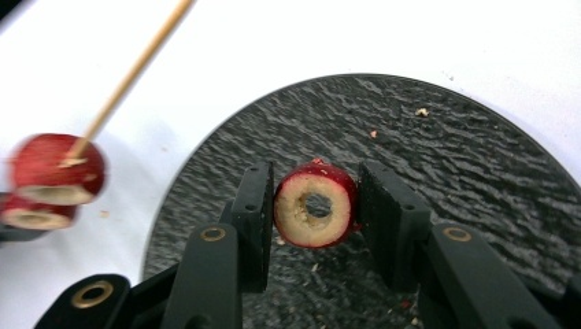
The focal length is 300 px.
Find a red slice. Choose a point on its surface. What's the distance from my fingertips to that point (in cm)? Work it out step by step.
Where the fingertips would meet: pixel (313, 181), depth ≈ 11.2 cm
Red slice: pixel (315, 178), depth ≈ 8.3 cm
Ahead = object depth - fingertip depth = 8.3 - 11.2 = -2.9 cm
Right of the fingertips ≈ -0.2 cm
Down from the fingertips ≈ -0.2 cm
Total distance = sqrt(ahead^2 + right^2 + down^2) = sqrt((-2.9)^2 + (-0.2)^2 + (-0.2)^2) = 2.9 cm
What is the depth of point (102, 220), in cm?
20.6
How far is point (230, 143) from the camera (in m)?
0.17
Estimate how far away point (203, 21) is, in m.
0.23
